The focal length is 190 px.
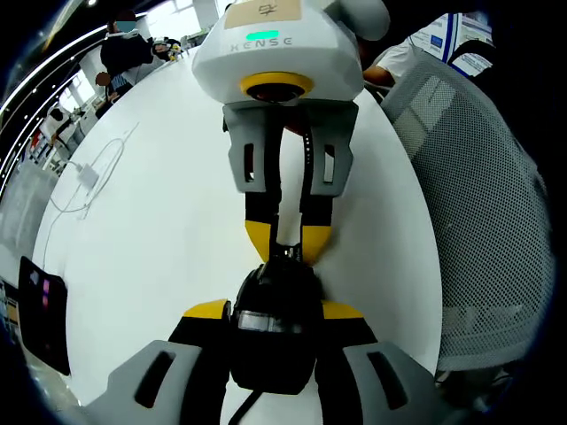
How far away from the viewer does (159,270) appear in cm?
17.3

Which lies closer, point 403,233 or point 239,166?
point 239,166

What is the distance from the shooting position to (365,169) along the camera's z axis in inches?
8.27

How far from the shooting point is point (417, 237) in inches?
6.44

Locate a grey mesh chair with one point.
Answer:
[477, 222]

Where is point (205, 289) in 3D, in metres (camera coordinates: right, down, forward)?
(-0.071, 0.072, 0.162)

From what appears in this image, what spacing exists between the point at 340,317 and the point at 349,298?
0.241 ft

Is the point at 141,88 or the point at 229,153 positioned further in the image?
the point at 141,88

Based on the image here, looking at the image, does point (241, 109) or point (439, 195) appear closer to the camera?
point (241, 109)

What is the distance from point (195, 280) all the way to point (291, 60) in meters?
0.189

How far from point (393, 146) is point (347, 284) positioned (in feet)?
0.687

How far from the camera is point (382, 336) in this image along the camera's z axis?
0.126 metres

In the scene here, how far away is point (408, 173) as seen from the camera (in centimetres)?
20.2

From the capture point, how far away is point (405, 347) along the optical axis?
11.5cm

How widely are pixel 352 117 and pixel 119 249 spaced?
305 mm

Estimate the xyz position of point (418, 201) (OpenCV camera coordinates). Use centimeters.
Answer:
(17.0, -1.8, 18.3)

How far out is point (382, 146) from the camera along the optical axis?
22.7 cm

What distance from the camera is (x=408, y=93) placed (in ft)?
0.712
